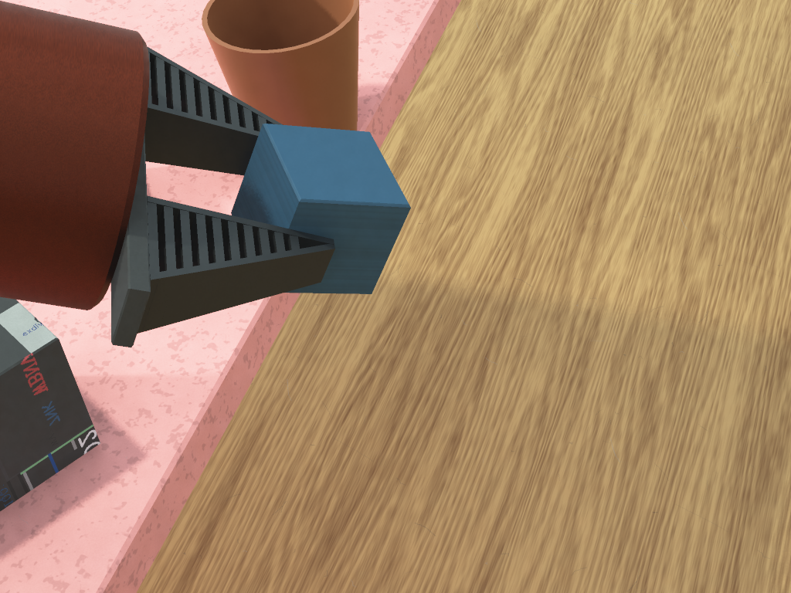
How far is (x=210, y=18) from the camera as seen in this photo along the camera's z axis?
0.773 m

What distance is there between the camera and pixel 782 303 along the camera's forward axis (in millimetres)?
1661

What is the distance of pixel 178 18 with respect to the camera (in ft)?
3.079

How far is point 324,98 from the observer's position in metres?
0.768

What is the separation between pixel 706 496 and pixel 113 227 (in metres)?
1.182

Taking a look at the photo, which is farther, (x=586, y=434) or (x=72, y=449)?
(x=586, y=434)

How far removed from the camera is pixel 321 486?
1541mm

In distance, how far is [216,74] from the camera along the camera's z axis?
2.904ft

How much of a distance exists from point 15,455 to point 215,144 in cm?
25.1

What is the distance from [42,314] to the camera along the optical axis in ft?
2.429

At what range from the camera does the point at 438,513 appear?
149.6 centimetres

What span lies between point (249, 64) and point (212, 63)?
0.157 meters

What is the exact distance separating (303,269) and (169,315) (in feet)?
0.151

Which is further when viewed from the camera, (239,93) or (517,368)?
(517,368)

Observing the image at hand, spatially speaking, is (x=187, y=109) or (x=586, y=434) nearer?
(x=187, y=109)

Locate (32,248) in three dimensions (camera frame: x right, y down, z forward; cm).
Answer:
(-9.9, -1.3, 38.1)

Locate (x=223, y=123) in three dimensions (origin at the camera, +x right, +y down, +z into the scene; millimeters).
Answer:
(-54, -55, 444)
